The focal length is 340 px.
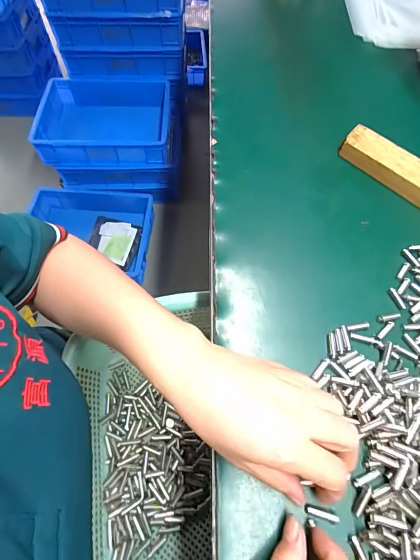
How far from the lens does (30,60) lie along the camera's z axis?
3.705 feet

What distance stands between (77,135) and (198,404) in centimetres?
94.7

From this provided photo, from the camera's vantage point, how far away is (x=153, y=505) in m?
0.380

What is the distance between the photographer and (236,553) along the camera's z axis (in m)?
0.257

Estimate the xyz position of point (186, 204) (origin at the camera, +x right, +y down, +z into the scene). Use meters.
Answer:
(-0.097, -0.315, 1.325)

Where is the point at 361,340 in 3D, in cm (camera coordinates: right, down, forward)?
(13.3, 4.9, 31.2)

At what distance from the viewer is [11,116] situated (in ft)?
4.551

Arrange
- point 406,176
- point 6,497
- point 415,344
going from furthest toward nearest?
point 406,176 → point 415,344 → point 6,497

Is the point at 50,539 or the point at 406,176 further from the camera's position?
the point at 406,176

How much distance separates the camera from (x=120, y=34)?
3.075 feet

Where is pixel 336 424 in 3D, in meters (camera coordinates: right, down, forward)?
(0.084, 0.092, 0.246)

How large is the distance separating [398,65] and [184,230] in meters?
1.014

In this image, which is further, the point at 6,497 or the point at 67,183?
the point at 67,183

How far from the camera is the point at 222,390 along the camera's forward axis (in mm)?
237

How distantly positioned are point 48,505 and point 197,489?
21.2 centimetres

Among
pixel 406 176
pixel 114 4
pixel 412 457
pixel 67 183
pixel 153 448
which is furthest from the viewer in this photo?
pixel 67 183

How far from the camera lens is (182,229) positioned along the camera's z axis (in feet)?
4.613

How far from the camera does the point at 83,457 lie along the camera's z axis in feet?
0.753

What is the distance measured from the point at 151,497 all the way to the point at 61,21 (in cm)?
116.7

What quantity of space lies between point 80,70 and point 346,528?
1270mm

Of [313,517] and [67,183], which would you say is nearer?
[313,517]

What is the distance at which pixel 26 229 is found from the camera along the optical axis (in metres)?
0.282

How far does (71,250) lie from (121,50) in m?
0.988
